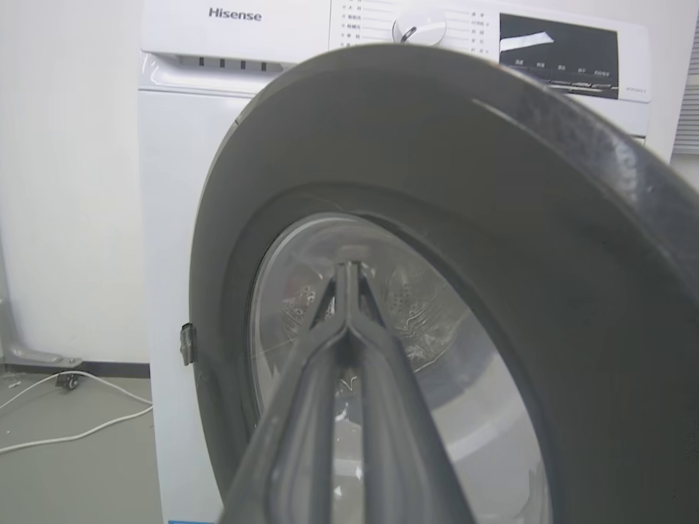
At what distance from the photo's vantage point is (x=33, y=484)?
2.426 feet

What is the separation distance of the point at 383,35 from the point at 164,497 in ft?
2.234

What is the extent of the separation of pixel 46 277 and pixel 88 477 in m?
0.583

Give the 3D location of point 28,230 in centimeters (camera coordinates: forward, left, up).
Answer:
(98.0, 90.0, 8.8)

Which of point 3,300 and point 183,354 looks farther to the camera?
point 3,300

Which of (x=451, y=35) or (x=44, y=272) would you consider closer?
(x=451, y=35)

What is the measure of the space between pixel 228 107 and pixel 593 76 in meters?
0.433

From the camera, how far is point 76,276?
102.8 centimetres

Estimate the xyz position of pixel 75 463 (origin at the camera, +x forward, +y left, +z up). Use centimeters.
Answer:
(80.3, 62.3, -46.0)

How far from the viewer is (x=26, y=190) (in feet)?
3.119

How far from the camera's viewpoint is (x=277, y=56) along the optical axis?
38.6cm

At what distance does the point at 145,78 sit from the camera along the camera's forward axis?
37.2 cm

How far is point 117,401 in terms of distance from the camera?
1021 mm

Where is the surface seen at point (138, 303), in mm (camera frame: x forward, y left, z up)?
(1061, 623, -122)

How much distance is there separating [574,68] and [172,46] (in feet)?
1.510

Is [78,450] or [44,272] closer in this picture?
[78,450]

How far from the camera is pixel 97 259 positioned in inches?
40.09

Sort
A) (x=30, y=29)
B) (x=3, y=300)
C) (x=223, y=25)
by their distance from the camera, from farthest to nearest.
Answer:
1. (x=3, y=300)
2. (x=30, y=29)
3. (x=223, y=25)

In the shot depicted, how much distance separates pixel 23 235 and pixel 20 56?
0.472m

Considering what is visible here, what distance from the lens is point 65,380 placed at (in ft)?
3.441

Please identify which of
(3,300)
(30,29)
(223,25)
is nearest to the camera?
(223,25)

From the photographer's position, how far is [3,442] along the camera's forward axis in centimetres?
83.9

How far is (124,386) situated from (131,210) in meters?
0.531
